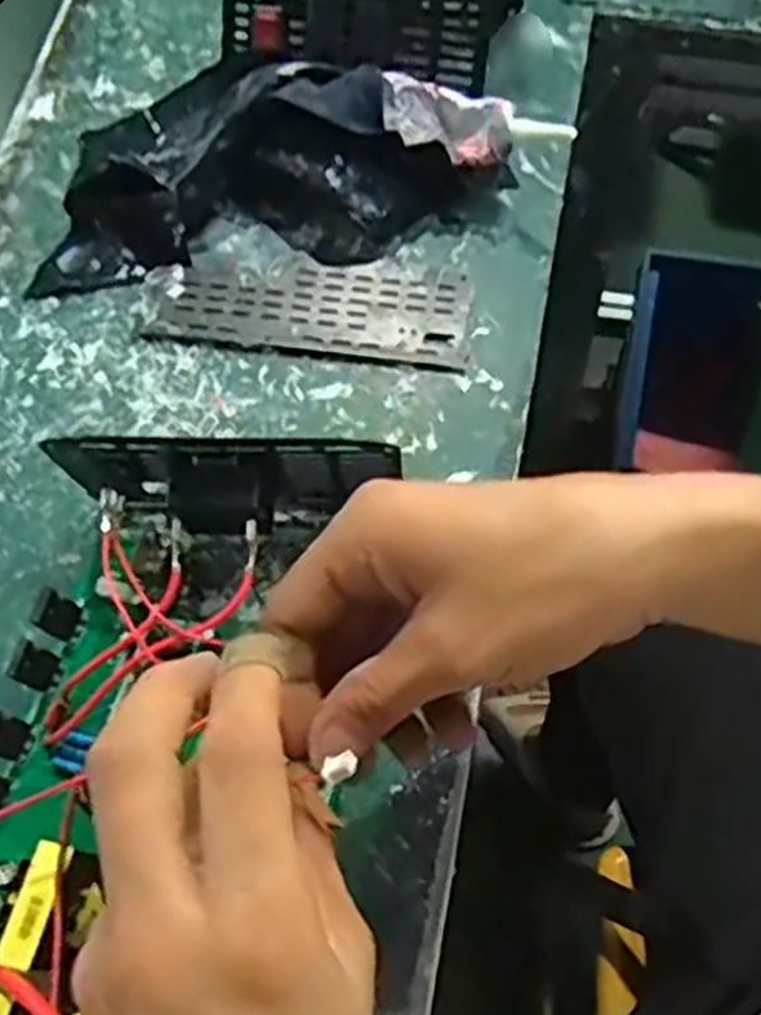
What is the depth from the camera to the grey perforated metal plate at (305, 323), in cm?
41.8
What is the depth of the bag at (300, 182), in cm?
42.3
